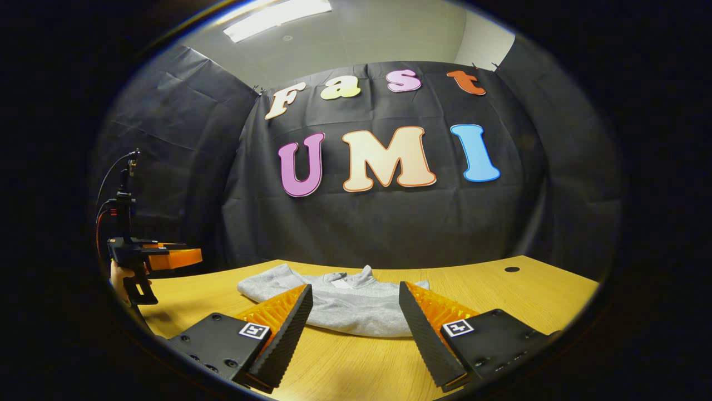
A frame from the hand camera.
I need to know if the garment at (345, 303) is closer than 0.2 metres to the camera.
No

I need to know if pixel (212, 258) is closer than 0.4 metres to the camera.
No

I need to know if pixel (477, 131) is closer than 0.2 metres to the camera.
No

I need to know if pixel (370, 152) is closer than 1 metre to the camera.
Yes

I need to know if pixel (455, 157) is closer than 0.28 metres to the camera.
No

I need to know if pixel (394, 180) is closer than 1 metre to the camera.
Yes

